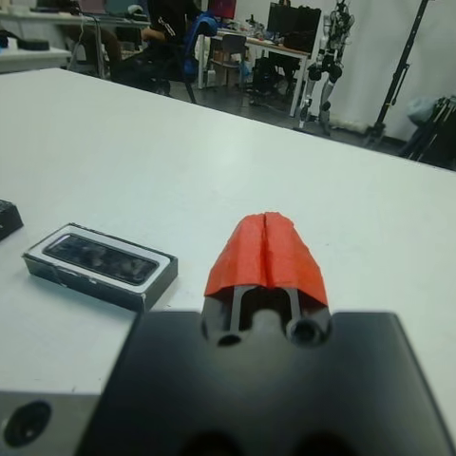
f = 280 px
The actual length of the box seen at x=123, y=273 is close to 10.6cm.
